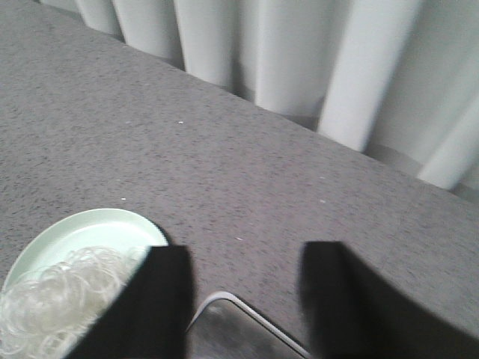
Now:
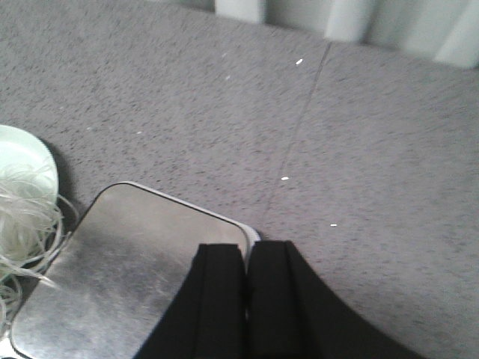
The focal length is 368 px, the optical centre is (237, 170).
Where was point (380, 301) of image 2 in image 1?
out of view
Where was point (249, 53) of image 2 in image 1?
[346, 180]
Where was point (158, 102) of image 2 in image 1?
[259, 212]
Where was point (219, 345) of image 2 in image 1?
on the gripper
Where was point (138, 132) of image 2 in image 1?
[239, 239]
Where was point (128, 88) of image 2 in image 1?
[236, 193]
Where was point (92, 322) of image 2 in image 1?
out of view
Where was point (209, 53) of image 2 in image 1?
[309, 173]
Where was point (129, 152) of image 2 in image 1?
[229, 256]
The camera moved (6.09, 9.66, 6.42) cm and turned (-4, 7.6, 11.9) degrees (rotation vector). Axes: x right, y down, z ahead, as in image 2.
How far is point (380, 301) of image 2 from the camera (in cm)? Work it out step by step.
Match in image 1: out of view, so can't triangulate
Depth by eye ≈ 29.6 cm
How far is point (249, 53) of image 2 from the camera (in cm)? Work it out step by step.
Match in image 1: (346, 180)
Lens distortion: small
With the camera's turn undone = (346, 180) rotated by (4, -7.6, -11.9) degrees = (292, 137)
Shift in y = 137 - 53 = 84 px
Pixels from centre = 137 - 170 = -33 px
Depth = (focal length × move down - pixels from centre × move ahead) / shift = (368 × 9.66 - (-33) × 6.42) / 84 = (3554.88 - (-211.86)) / 84 = 3766.74 / 84 = 44.8 cm
